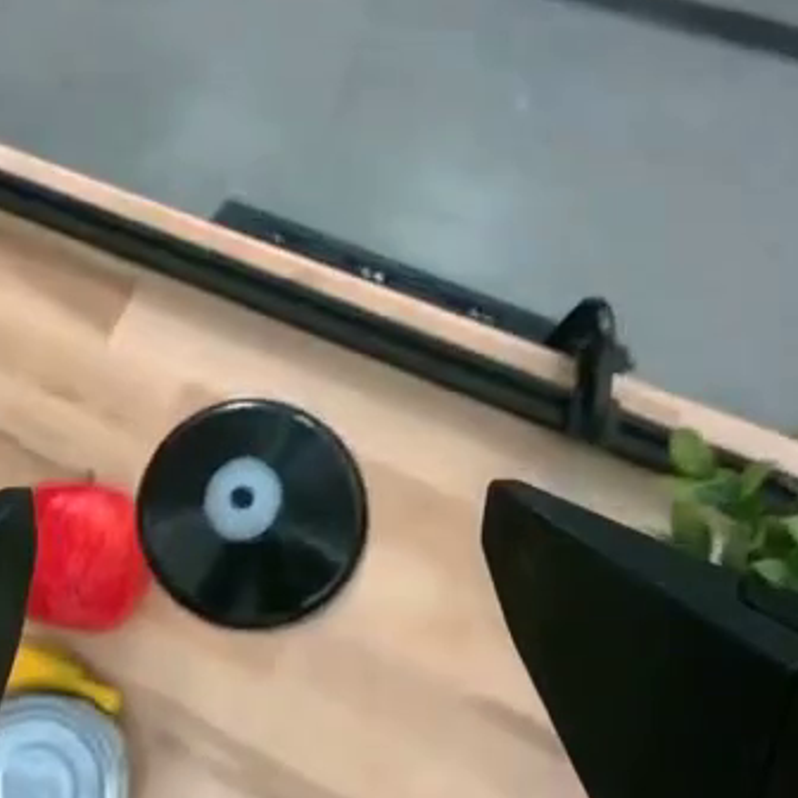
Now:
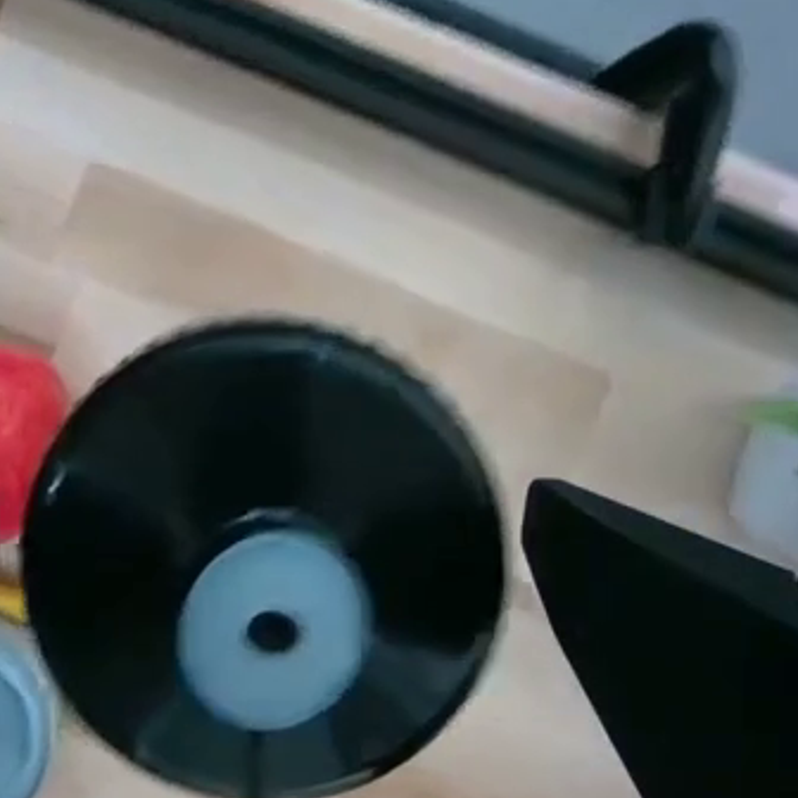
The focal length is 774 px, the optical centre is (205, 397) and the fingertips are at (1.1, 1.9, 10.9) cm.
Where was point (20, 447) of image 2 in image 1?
[124, 551]
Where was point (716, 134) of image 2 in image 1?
[609, 366]
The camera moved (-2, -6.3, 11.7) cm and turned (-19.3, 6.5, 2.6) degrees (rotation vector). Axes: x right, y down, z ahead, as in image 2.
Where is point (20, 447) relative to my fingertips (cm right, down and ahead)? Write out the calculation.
In image 1: (124, 551)
Lens distortion: small
Corrected for the turn = (124, 551) rotated by (19.3, -6.5, -2.6) degrees = (36, 293)
Shift in y = 293 - 447 = -154 px
Pixels from centre = 293 - 397 = -104 px
Depth = (focal length * move down - pixels from centre * move ahead) / shift = (774 * (-6.3) - (-104) * 11.7) / (-154) = (-4876.2 - (-1216.8)) / (-154) = -3659.4 / (-154) = 23.8 cm
Right of the camera = (x - centre x) * depth / focal length = (20 - 205) * 23.8 / 774 = -5.7 cm
Down from the camera = (y - centre y) * depth / focal length = (447 - 397) * 23.8 / 774 = 1.5 cm
Offset = (right, down, depth) - fingertips = (-5.7, 1.5, 23.8) - (1.1, 1.9, 10.9) = (-6.8, -0.4, 12.9) cm
Would closing now pinch that exact spot? no
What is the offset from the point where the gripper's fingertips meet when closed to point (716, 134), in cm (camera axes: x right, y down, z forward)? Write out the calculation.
In image 1: (609, 366)
Lens distortion: small
Corrected for the turn = (609, 366) rotated by (19.3, -6.5, -2.6) degrees = (520, 82)
Shift in x = 520 - 716 = -196 px
Pixels from centre = 520 - 205 = 315 px
Depth = (focal length * move right - pixels from centre * move ahead) / shift = (774 * (-2) - 315 * 11.7) / (-196) = (-1548 - 3685.5) / (-196) = -5233.5 / (-196) = 26.7 cm
Right of the camera ≈ 17.9 cm
Down from the camera ≈ -9.2 cm
Offset = (right, down, depth) - fingertips = (17.9, -9.2, 26.7) - (1.1, 1.9, 10.9) = (16.8, -11.1, 15.8) cm
Would closing now pinch that exact spot? no
